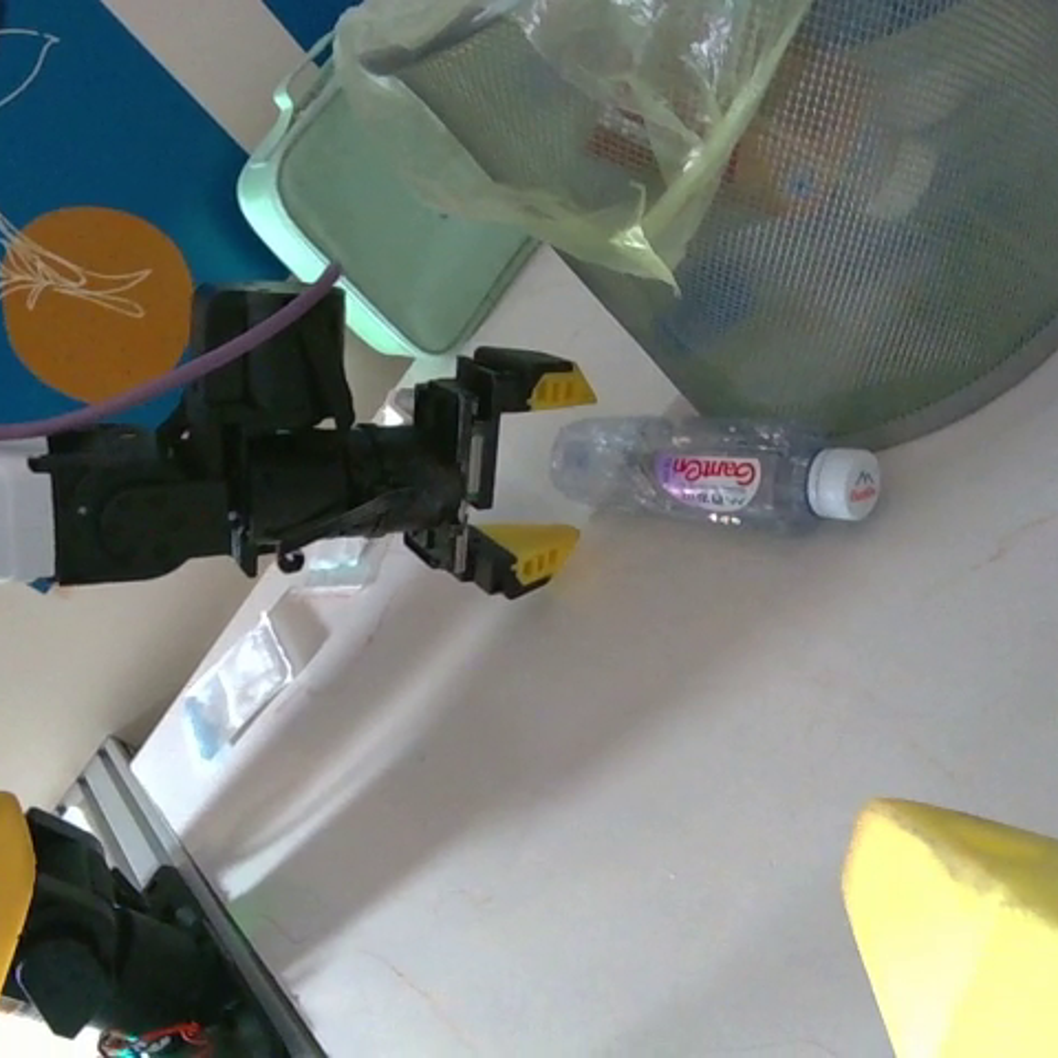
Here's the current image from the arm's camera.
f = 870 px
Q: Determine the physical width of the white-capped bottle. Report lengths in m. Digits only.
A: 0.050
